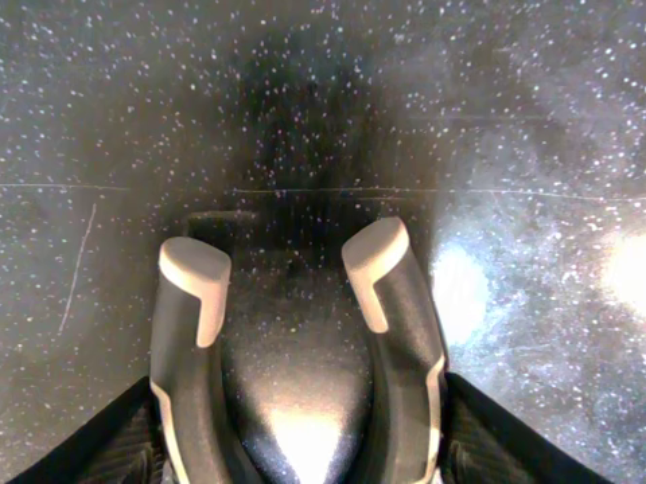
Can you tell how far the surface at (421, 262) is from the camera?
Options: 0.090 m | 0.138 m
0.090 m

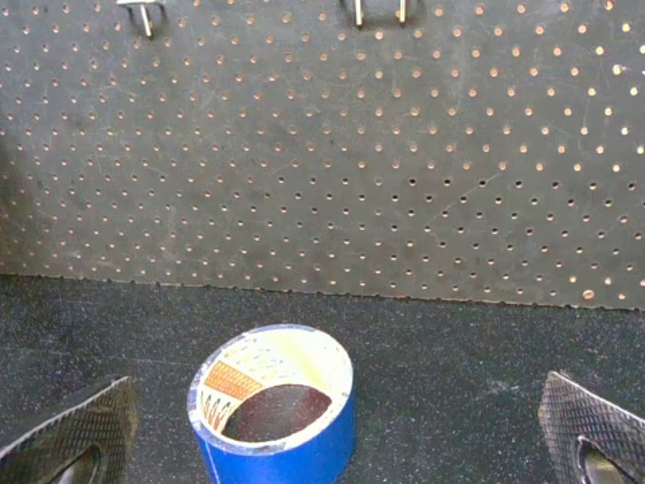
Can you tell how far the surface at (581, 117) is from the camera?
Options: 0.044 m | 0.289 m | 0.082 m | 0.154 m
0.289 m

